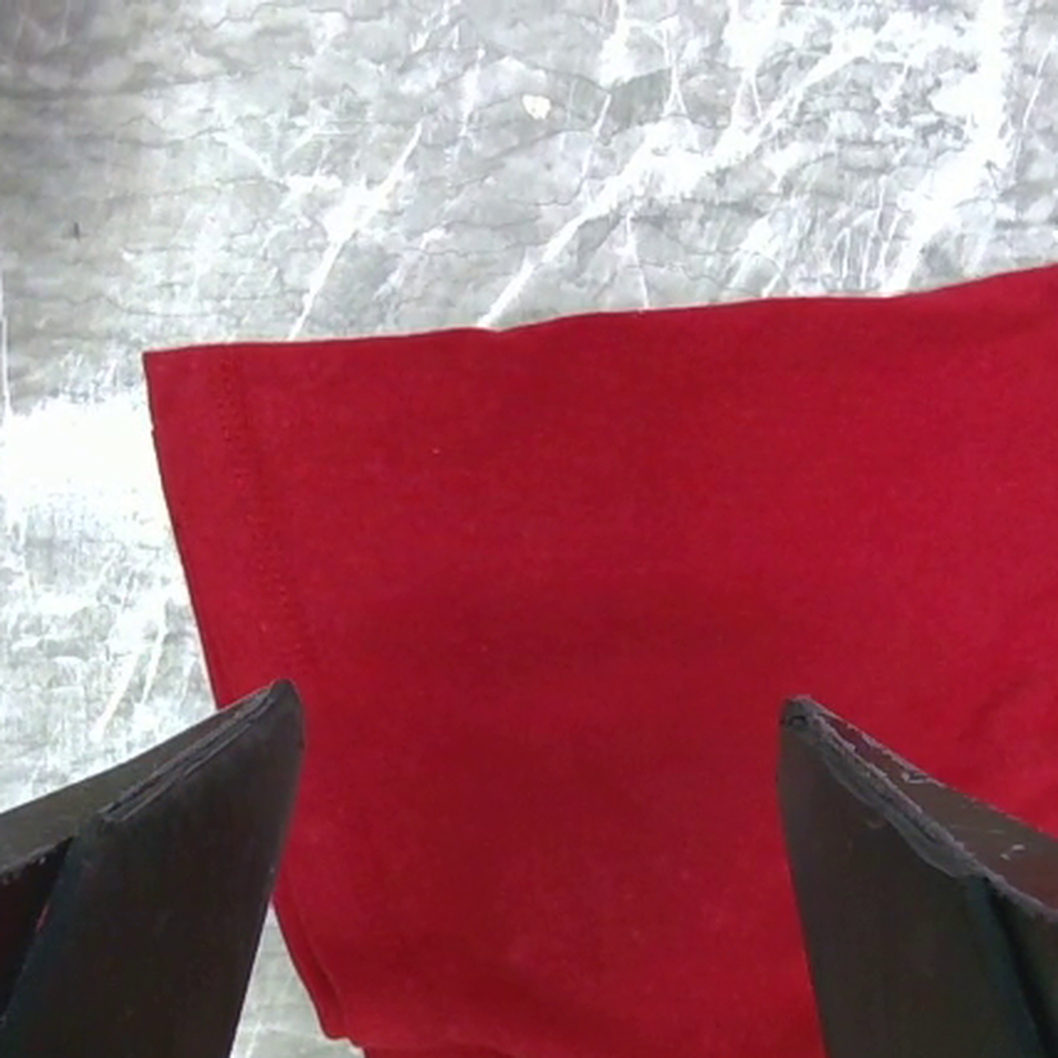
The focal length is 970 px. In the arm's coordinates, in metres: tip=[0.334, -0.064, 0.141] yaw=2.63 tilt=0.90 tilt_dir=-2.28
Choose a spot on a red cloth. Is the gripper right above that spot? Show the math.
Red cloth: at (1036, 519)
Spot straight below the gripper: (447, 661)
Error right in the picture ≈ 0.188 m
Error up in the picture ≈ 0.045 m
Picture right, in the arm's axes = (cos(yaw), sin(yaw)) = (cos(2.63), sin(2.63)) = (-0.872, 0.490)
Picture up, in the arm's axes = (-sin(yaw), cos(yaw)) = (-0.490, -0.872)
Move = error right · picture right + error up · picture up = 0.188 · (-0.872, 0.490) + 0.045 · (-0.490, -0.872) = (-0.186, 0.053) m
Goal = tip + move = (0.334, -0.064) + (-0.186, 0.053) = (0.148, -0.011) m
Length of the move = √((-0.186)² + 0.053²) = 0.193 m
Lined up (within 0.02 m)? 0.193 ≥ 0.02, so no
